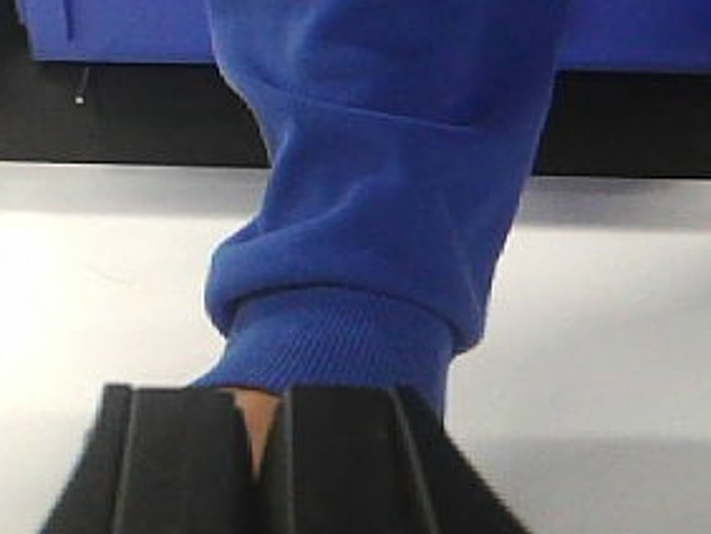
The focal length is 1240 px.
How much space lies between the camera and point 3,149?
2.342ft

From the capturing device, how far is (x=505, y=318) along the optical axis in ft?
1.868

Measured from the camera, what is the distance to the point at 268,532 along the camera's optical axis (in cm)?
9.7

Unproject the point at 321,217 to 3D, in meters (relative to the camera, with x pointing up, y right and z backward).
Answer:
(0.013, -0.009, -0.334)

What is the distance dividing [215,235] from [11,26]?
0.814ft

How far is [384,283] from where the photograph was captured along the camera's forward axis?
0.328 metres

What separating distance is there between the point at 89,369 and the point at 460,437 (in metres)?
0.158

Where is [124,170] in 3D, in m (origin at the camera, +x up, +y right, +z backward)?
(0.055, -0.132, -0.704)

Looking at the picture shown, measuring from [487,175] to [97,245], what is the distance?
31.9cm

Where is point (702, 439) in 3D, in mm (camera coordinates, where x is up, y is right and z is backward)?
(-64, 130, -493)

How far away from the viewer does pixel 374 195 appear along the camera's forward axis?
0.334 meters

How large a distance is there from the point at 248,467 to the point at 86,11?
658 mm

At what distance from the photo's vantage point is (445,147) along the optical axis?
0.346 metres

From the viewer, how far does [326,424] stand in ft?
0.354

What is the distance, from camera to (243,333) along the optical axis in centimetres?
33.3

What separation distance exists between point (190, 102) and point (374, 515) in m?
0.645

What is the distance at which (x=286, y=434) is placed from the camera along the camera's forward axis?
107 millimetres

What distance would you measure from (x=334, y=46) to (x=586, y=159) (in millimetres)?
375

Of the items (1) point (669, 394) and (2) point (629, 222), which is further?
(2) point (629, 222)
